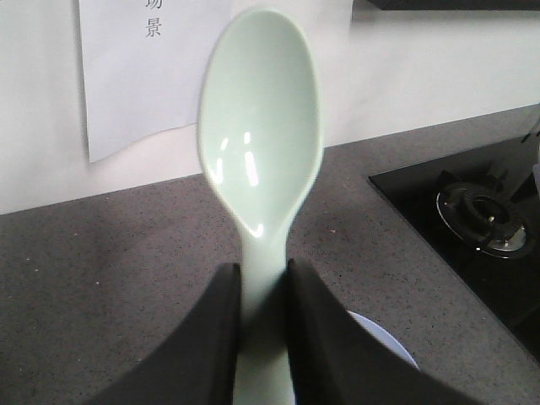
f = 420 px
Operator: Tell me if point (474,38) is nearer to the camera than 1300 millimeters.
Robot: yes
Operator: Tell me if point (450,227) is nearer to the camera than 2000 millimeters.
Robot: yes
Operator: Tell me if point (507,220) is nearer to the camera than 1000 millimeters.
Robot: yes
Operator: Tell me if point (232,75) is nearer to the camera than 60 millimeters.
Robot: no
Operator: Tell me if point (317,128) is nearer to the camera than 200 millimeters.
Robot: yes
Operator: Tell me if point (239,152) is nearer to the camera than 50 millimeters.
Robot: no
